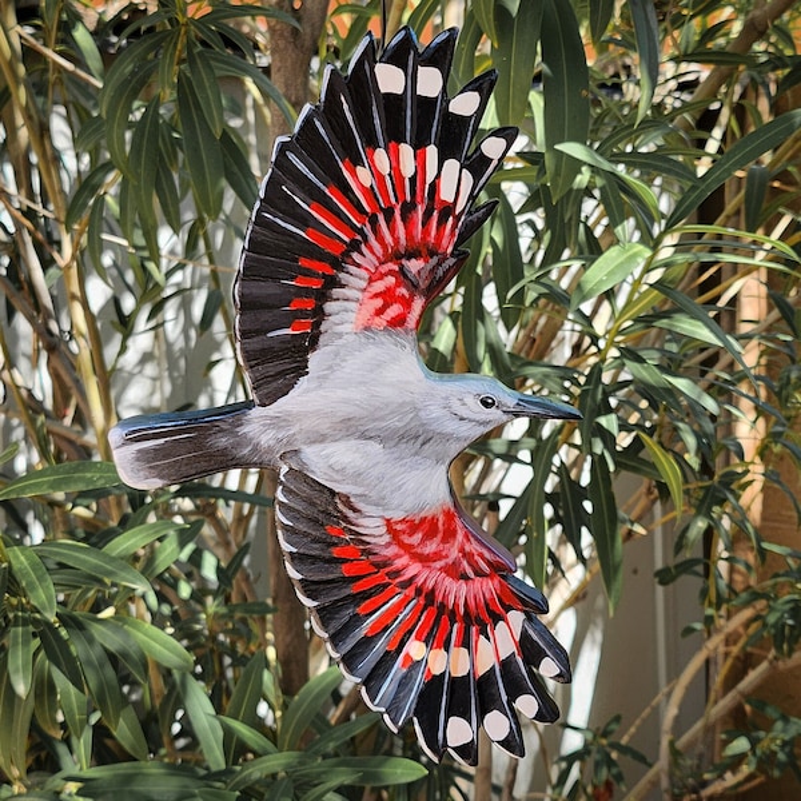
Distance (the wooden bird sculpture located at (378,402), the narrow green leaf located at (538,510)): 0.262 m
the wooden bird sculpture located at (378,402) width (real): 0.196 m
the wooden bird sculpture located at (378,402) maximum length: 0.293 m
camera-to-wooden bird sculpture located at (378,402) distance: 0.636 m
